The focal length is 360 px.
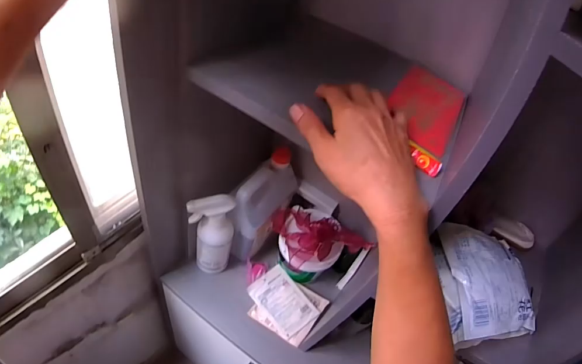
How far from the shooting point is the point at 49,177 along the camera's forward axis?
0.361 meters

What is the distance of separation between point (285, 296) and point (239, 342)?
5.14 inches

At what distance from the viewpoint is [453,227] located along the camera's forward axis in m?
0.427

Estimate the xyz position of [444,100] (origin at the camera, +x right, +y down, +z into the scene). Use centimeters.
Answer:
(20.3, -9.5, 42.5)

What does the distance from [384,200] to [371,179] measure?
0.019 meters

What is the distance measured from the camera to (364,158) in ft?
0.944

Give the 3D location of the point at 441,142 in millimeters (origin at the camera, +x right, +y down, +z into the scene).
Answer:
(168, -37, 370)

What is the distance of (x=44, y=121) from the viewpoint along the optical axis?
12.18 inches

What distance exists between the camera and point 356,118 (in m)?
0.301

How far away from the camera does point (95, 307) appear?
2.011ft

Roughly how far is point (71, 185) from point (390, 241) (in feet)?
1.236

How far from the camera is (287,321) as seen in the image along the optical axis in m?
0.689

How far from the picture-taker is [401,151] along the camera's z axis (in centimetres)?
30.6

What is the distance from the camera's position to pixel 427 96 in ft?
1.376

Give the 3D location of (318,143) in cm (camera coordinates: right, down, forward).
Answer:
(2.4, -3.3, 31.2)
